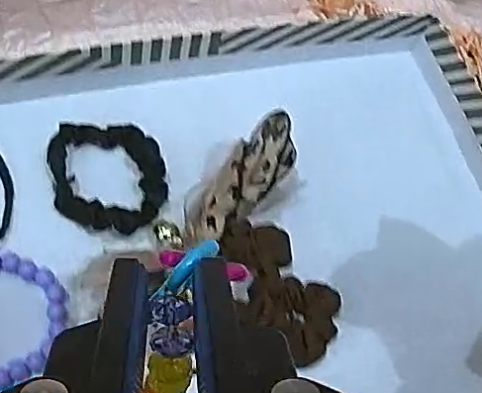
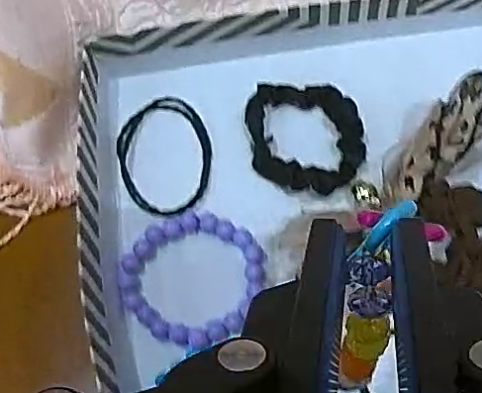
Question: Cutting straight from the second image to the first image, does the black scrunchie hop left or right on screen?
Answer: left

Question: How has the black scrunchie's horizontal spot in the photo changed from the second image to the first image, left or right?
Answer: left

